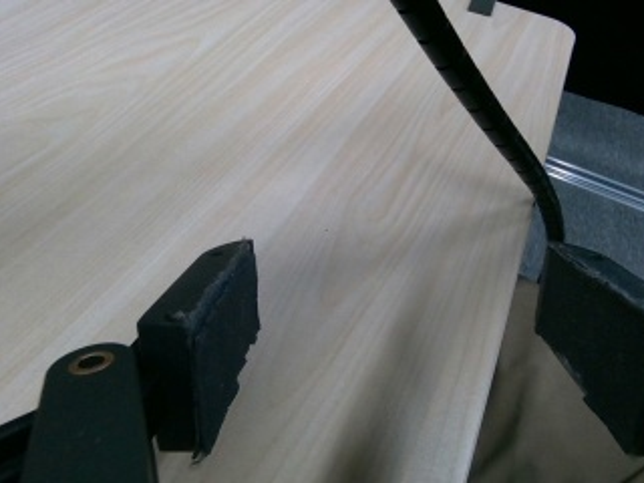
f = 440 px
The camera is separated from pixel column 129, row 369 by 66 millimetres.
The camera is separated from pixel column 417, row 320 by 174 millimetres.
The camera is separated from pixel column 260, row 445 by 143 millimetres.
